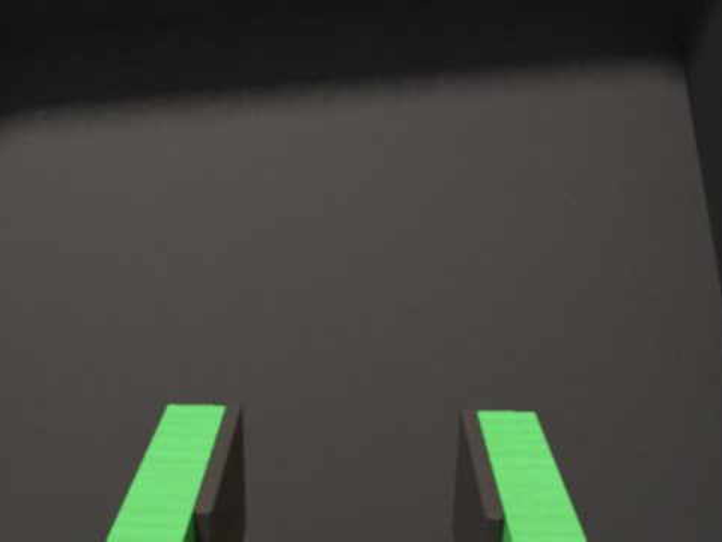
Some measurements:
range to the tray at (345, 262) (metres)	0.24
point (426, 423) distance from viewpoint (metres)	0.23
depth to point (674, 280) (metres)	0.24
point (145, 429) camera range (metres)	0.23
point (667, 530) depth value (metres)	0.23
